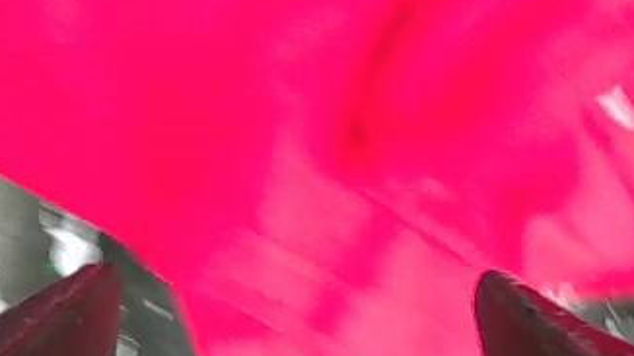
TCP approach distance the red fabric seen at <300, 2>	13 cm
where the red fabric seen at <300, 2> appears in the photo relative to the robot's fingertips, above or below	above
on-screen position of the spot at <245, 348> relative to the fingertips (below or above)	below
